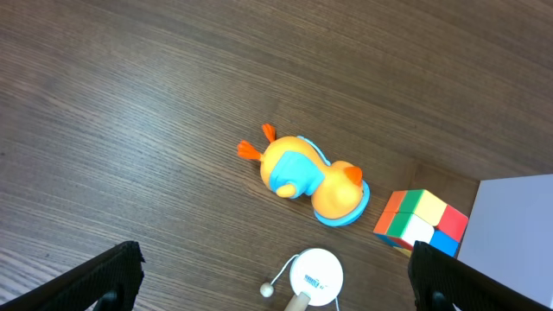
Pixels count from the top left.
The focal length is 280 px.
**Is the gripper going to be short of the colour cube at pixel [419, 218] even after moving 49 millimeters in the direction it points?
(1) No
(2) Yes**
(2)

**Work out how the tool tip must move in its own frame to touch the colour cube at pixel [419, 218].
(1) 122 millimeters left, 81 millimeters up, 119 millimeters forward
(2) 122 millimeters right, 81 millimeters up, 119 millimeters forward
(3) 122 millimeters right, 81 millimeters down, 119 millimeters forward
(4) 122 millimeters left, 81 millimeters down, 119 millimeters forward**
(3)

